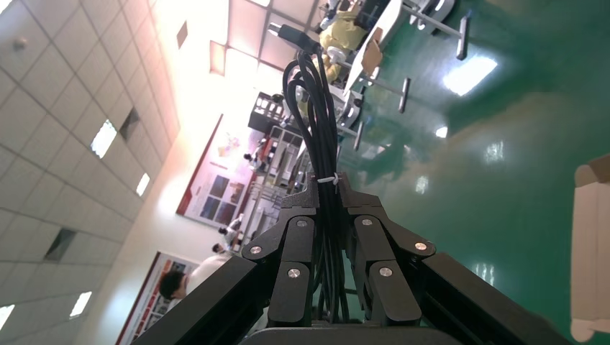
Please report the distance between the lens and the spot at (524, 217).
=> Somewhere near 27.7in.
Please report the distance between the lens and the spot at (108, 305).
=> Somewhere near 243.7in.
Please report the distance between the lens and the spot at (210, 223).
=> Somewhere near 260.2in.
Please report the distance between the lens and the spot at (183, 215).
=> Somewhere near 262.3in.
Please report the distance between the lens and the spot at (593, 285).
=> Somewhere near 18.9in.
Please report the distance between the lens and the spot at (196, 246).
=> Somewhere near 258.3in.
